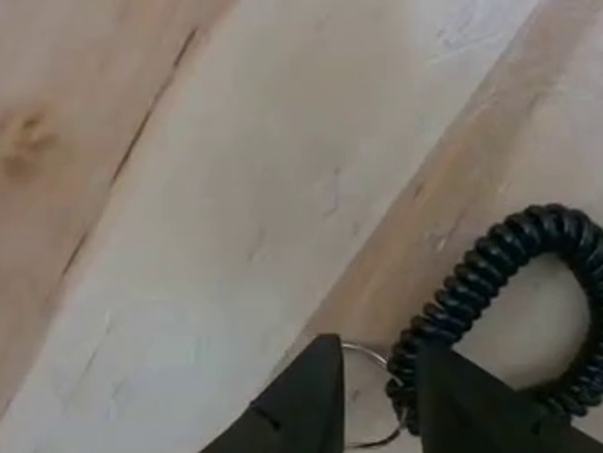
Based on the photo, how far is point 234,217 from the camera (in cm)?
11.5

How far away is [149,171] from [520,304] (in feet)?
0.26

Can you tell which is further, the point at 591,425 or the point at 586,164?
the point at 591,425

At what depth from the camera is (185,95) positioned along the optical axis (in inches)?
4.24

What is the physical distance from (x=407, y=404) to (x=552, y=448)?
6.1cm

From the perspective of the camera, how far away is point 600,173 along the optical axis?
4.41 inches

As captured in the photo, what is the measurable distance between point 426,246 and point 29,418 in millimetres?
97

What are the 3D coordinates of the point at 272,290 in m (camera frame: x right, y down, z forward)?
(-0.006, 0.013, 0.121)

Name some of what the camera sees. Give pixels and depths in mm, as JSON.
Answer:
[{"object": "black spring keychain", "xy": [596, 294], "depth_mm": 110}]

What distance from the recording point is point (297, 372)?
8.8 cm

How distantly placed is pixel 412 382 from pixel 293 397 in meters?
0.05

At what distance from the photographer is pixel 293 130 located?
0.11 m

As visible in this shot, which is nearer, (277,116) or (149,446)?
(277,116)

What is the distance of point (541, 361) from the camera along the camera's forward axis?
0.402 feet

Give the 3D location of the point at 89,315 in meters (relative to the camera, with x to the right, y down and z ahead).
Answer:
(-0.044, 0.019, 0.123)

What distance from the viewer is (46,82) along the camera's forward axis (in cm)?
10.7

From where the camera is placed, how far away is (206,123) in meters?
0.11
